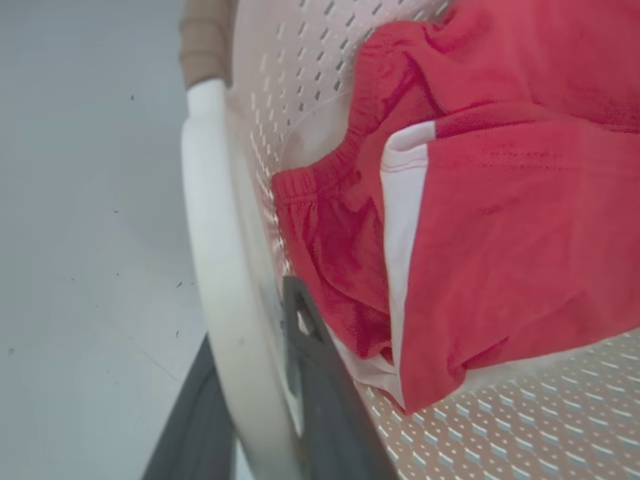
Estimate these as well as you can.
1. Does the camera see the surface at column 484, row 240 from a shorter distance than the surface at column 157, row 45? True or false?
true
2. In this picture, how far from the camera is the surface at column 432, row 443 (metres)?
0.182
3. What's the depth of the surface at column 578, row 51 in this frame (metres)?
0.184
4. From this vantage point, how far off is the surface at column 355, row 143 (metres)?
0.204
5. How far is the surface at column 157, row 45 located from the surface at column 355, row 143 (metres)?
0.186
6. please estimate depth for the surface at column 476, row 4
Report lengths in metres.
0.177
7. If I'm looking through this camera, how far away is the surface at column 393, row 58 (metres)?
0.186
